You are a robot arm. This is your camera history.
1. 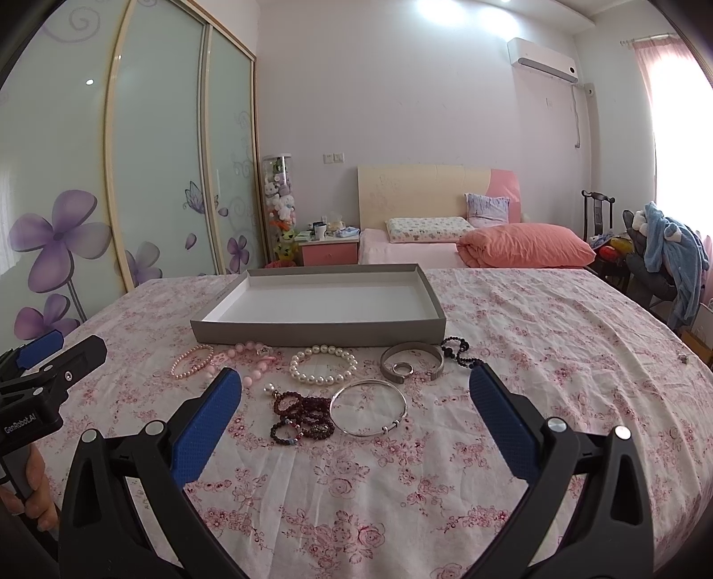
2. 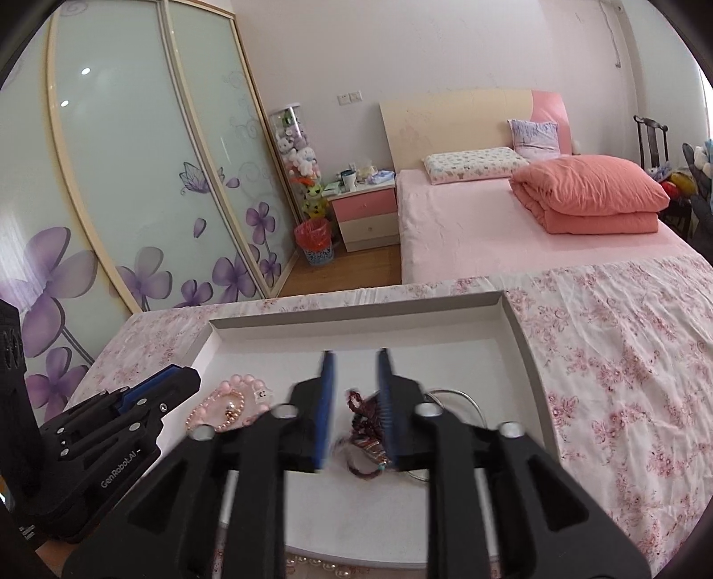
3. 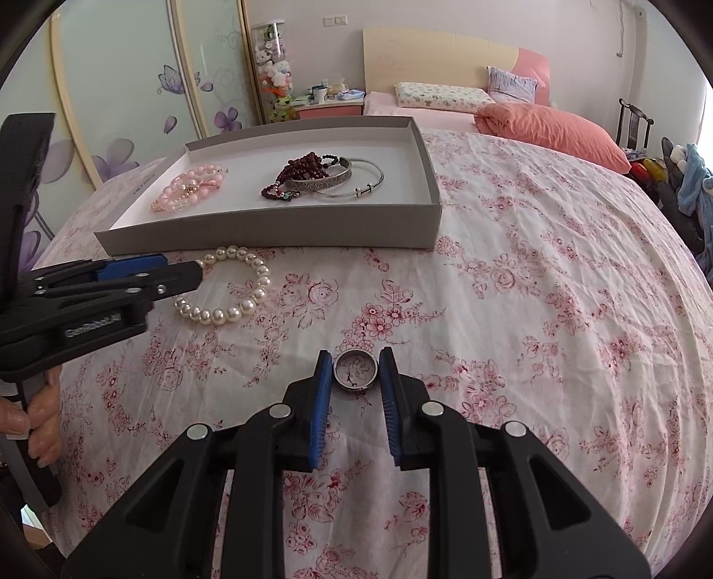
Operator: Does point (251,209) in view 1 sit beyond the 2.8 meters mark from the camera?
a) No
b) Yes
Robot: a) No
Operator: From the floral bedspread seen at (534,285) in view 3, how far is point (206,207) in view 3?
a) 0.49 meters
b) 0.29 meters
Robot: b) 0.29 meters
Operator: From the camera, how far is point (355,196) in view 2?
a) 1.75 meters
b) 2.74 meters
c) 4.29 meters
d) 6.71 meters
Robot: a) 1.75 meters
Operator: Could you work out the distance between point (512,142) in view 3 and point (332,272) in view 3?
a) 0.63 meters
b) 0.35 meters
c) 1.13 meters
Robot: b) 0.35 meters
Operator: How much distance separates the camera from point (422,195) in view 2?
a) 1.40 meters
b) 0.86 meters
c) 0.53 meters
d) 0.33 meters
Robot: a) 1.40 meters
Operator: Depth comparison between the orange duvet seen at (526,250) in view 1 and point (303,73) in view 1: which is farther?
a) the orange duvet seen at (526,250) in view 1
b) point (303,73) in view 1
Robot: b) point (303,73) in view 1
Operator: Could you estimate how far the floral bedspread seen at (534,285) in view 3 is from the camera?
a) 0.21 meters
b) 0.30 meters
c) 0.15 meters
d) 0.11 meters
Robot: c) 0.15 meters
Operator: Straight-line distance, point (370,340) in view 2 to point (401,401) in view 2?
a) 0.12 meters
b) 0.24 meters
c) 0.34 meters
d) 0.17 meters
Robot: d) 0.17 meters
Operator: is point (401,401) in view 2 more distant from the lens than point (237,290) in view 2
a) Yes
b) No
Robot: b) No
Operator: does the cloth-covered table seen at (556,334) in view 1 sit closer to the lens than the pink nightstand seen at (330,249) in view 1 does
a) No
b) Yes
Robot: b) Yes
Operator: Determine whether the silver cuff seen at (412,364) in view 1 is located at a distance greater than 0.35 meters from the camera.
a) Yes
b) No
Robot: b) No
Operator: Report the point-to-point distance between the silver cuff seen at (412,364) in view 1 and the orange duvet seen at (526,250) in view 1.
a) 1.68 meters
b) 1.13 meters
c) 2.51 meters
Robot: b) 1.13 meters
